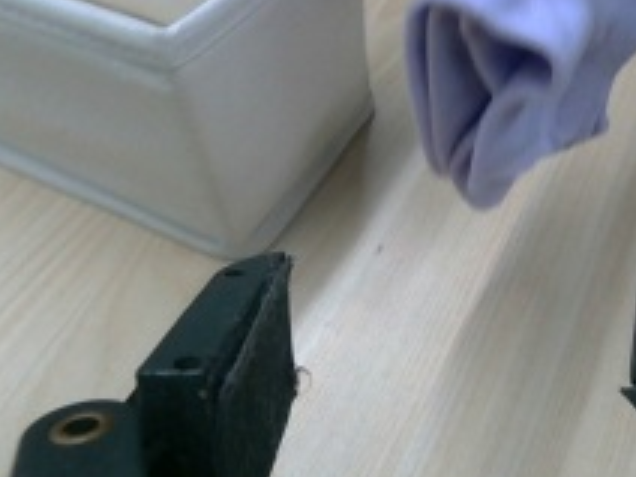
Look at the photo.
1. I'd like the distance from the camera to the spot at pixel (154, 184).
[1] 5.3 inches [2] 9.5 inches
[2] 9.5 inches
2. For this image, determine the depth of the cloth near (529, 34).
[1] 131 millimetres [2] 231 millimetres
[1] 131 millimetres
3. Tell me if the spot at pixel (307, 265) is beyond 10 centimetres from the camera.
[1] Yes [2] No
[1] Yes
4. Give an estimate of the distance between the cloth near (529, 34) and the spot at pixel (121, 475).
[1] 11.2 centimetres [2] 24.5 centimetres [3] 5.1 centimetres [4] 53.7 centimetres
[1] 11.2 centimetres
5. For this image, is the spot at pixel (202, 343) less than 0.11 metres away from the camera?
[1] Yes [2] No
[1] Yes
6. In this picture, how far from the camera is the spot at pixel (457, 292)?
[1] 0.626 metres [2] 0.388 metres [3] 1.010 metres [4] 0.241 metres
[4] 0.241 metres
